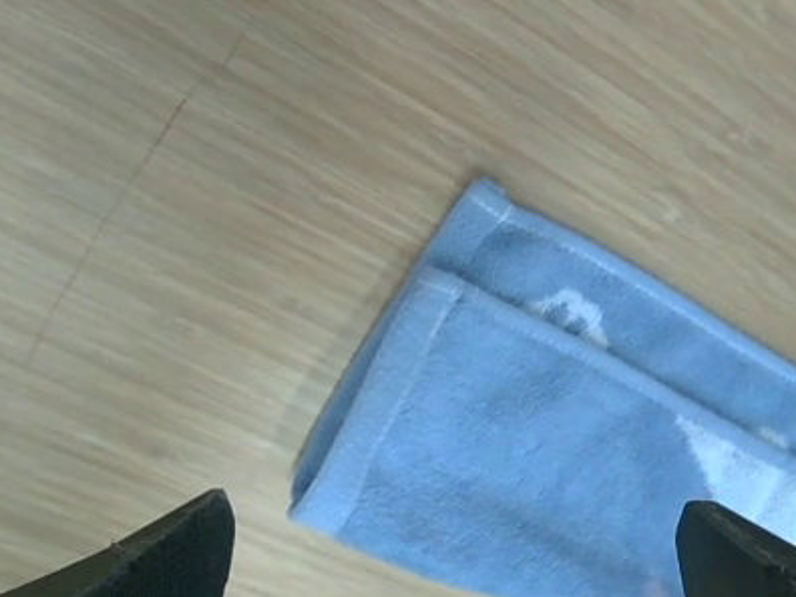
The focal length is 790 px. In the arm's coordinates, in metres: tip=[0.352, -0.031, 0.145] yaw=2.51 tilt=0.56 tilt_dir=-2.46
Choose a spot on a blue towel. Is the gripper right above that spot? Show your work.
Blue towel: pixel (511, 445)
Going straight down, the gripper lands at: (406, 347)
Offset right in the image ≈ 0.038 m
Offset up in the image ≈ -0.039 m
Image right, in the arm's axes = (cos(yaw), sin(yaw)) = (cos(2.51), sin(2.51)) = (-0.807, 0.590)
Image up, in the arm's axes = (-sin(yaw), cos(yaw)) = (-0.590, -0.807)
Move = offset right × image right + offset up × image up = 0.038 × (-0.807, 0.590) + (-0.039) × (-0.590, -0.807) = (-0.008, 0.054) m
New position = tip + move = (0.352, -0.031) + (-0.008, 0.054) = (0.344, 0.023) m
Distance to move = √((-0.008)² + 0.054²) = 0.055 m
Lined up (within 0.02 m)? 0.055 ≥ 0.02, so no
